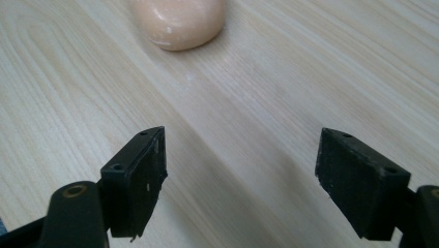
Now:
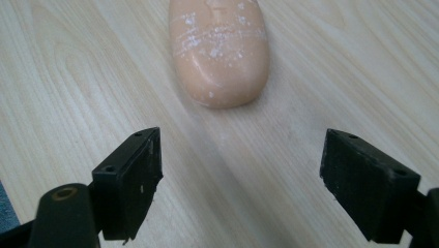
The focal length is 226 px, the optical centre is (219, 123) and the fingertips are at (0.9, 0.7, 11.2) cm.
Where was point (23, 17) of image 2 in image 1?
out of view
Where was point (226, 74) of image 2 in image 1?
[181, 7]
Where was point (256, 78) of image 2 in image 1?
[210, 8]
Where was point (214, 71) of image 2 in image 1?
[169, 6]
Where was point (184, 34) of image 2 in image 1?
out of view
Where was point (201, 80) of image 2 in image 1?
[157, 16]
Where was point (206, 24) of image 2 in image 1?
out of view
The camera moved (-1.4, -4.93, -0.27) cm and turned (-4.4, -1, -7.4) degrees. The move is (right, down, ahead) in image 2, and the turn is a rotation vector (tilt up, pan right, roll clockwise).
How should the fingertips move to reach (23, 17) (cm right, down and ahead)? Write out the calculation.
In image 1: out of view, so can't triangulate
Depth ≈ 16.4 cm
Right of the camera = (x - centre x) * depth / focal length = (23 - 219) * 16.4 / 226 = -14.2 cm
Down from the camera = (y - centre y) * depth / focal length = (17 - 123) * 16.4 / 226 = -7.7 cm
From the fingertips = (right, down, depth) - fingertips = (-14.2, -7.7, 16.4) - (0.9, 0.7, 11.2) = (-15.1, -8.4, 5.2) cm
Would the fingertips close on that exact spot? no
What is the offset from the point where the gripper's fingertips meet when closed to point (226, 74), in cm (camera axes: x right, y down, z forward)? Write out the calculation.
In image 1: (181, 7)
Lens distortion: small
Without the rotation = (181, 7) rotated by (4.4, 1, 7.4) degrees = (200, -19)
Shift in y = -19 - 74 = -93 px
Pixels from centre = -19 - 123 = -142 px
Depth = (focal length * move down - pixels from centre * move ahead) / shift = (226 * (-4.93) - (-142) * (-0.27)) / (-93) = (-1114.18 - 38.34) / (-93) = -1152.52 / (-93) = 12.4 cm
Right of the camera = (x - centre x) * depth / focal length = (226 - 219) * 12.4 / 226 = 0.4 cm
Down from the camera = (y - centre y) * depth / focal length = (74 - 123) * 12.4 / 226 = -2.7 cm
From the fingertips = (right, down, depth) - fingertips = (0.4, -2.7, 12.4) - (0.9, 0.7, 11.2) = (-0.5, -3.4, 1.2) cm
Would the fingertips close on that exact spot? no
